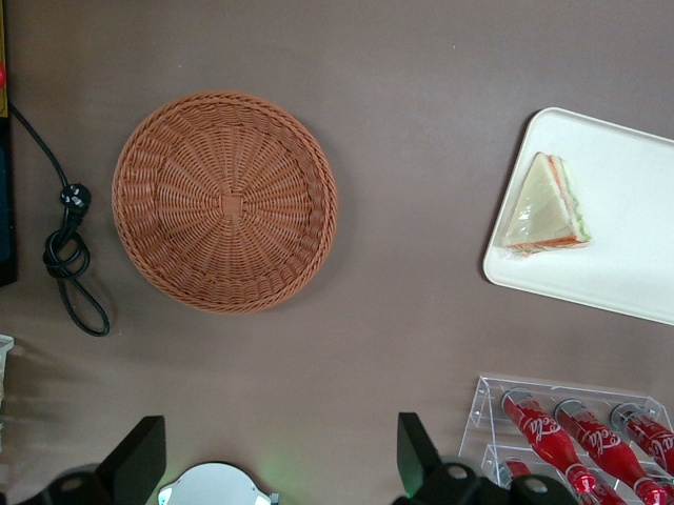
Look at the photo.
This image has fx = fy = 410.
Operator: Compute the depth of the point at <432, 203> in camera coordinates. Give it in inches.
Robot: I'd estimate 23.7 inches.
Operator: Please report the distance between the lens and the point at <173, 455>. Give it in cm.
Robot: The depth is 68.1 centimetres.
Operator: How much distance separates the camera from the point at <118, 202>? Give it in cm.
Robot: 52.5 centimetres or so.
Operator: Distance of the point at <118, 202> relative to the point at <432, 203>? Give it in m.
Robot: About 0.429 metres apart.
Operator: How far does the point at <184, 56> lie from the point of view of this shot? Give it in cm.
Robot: That's 54.1 centimetres.
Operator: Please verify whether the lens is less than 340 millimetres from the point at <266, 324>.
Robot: No
